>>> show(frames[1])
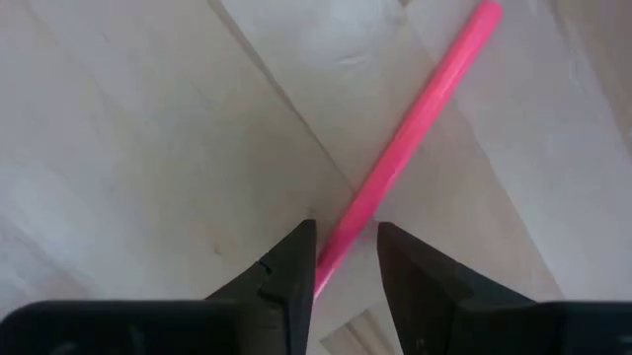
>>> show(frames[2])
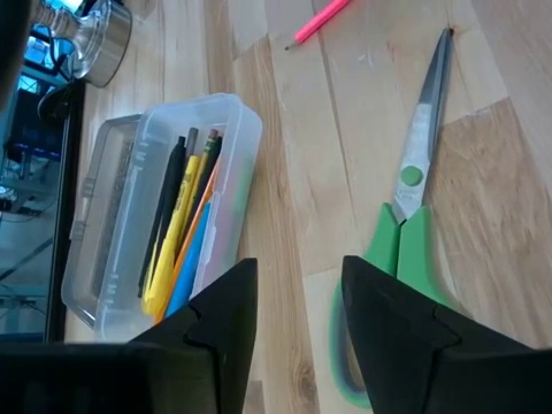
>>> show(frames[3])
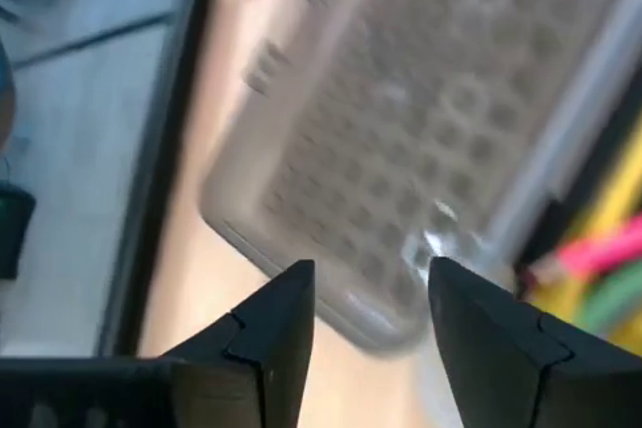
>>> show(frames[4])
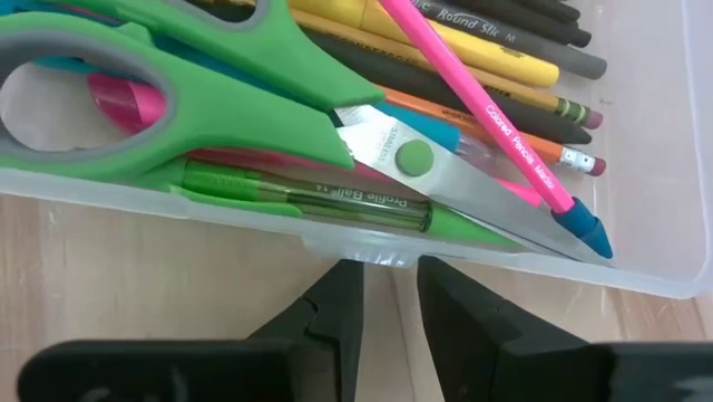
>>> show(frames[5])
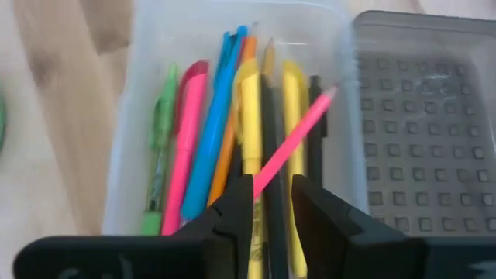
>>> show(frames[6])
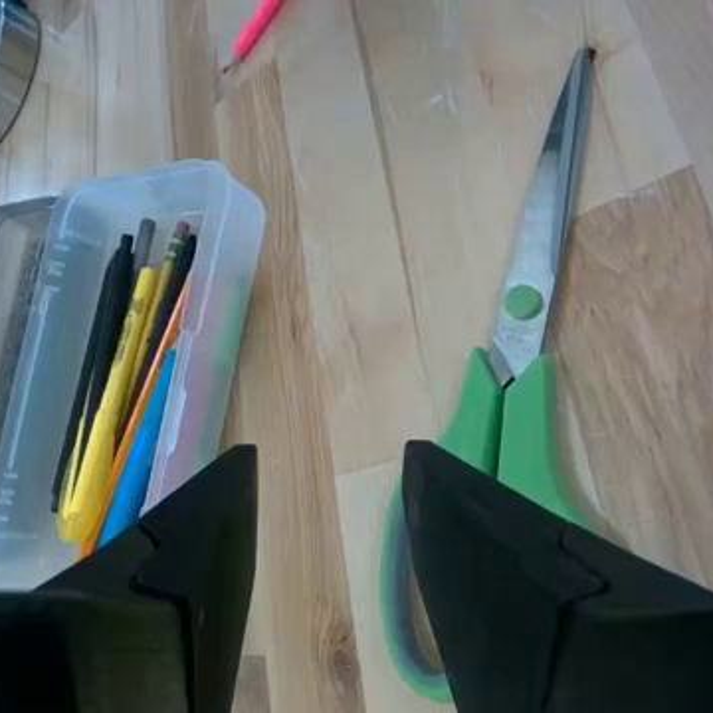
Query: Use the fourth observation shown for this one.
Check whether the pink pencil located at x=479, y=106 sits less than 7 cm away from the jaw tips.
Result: Yes
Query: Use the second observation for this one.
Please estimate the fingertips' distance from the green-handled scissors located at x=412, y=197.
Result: 10.5 cm
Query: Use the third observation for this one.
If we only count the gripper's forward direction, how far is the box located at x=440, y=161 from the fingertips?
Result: 8.8 cm
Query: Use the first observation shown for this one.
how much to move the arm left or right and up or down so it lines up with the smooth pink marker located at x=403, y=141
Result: Right 1.6 cm; up 3.2 cm
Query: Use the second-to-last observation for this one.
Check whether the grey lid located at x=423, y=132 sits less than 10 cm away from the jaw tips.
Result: No
